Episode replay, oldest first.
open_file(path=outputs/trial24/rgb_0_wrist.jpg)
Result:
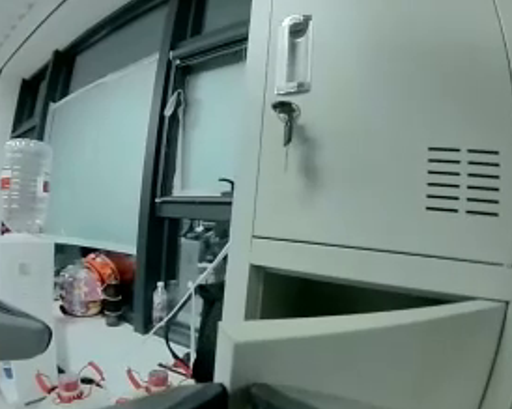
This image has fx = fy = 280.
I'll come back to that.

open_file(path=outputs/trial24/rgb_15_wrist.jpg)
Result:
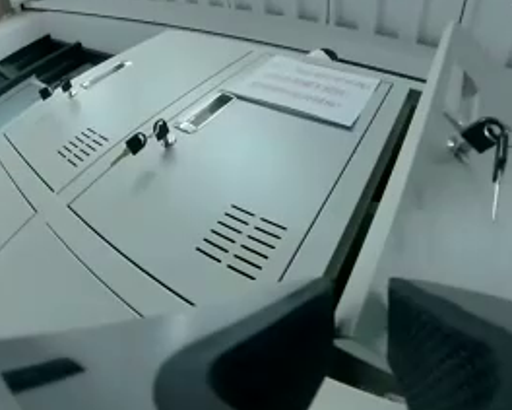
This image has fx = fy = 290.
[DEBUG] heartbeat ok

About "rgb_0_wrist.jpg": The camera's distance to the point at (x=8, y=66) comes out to 252 centimeters.
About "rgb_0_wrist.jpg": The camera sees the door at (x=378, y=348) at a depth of 13 centimeters.
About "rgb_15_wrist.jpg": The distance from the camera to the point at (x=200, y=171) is 36 centimeters.
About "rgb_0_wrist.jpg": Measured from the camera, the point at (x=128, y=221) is 155 centimeters away.
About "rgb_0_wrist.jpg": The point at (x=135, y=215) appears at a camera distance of 153 centimeters.
